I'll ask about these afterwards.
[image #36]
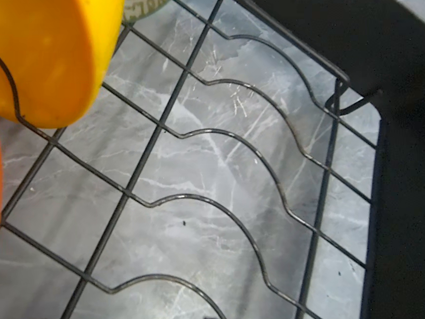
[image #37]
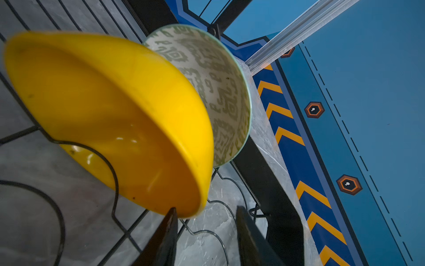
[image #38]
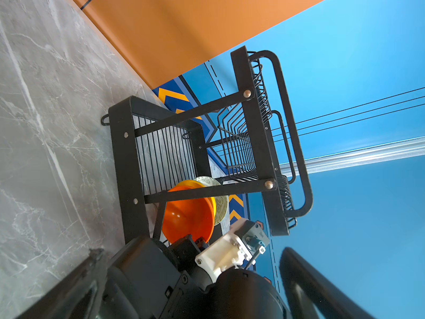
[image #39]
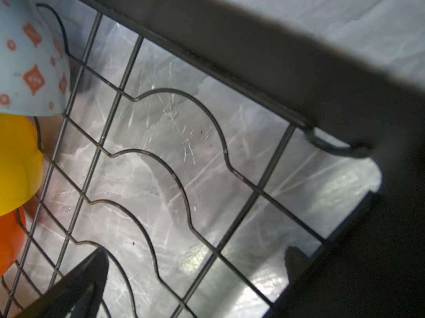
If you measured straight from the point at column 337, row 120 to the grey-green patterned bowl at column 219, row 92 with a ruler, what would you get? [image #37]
Around 17in
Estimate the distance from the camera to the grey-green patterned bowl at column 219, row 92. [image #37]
Around 5in
